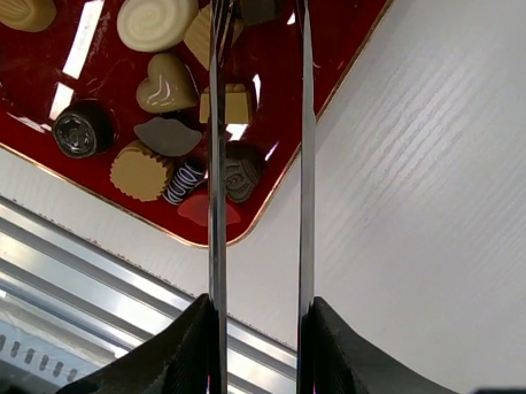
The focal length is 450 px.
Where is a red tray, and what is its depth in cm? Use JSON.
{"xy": [4, 77], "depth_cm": 22.6}
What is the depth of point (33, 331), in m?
0.312
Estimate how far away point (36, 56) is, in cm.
21.9
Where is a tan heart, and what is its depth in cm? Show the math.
Pixel: (167, 90)
Opposite edges: (157, 54), (170, 110)
Size in the image = sqrt((170 - 157)**2 + (110 - 54)**2) = 57 px
Real size ~ 2.6 cm
Distance = focal length * real size / size in the image = 450 * 2.6 / 57 = 20.5 cm
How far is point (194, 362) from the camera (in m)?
0.097
